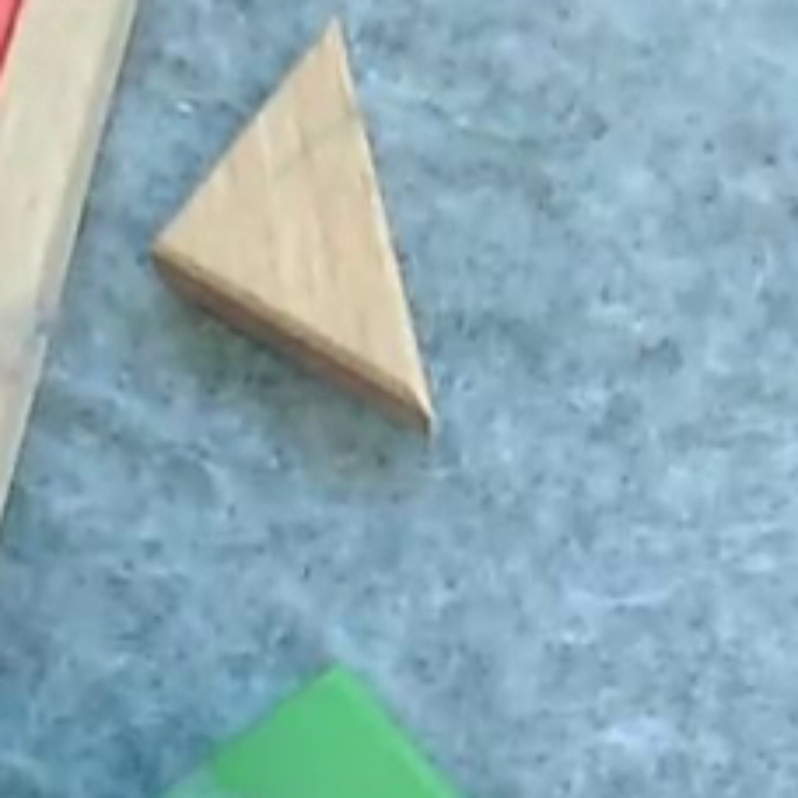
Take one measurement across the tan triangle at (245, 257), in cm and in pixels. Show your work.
Actual span ≈ 2.3 cm
Endpoints: (166, 277), (387, 224)
Span in pixels = sqrt((387 - 166)^2 + (277 - 224)^2) = 227 px
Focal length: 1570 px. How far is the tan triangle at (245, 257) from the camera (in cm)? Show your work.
Depth = focal length * actual span / span in pixels = 1570 * 2.3 / 227 = 15.9 cm
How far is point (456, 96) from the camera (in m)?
0.177
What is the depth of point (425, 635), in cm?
15.8
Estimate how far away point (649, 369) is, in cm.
16.9
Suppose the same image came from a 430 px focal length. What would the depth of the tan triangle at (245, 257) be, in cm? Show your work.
Depth = focal length * actual span / span in pixels = 430 * 2.3 / 227 = 4.4 cm
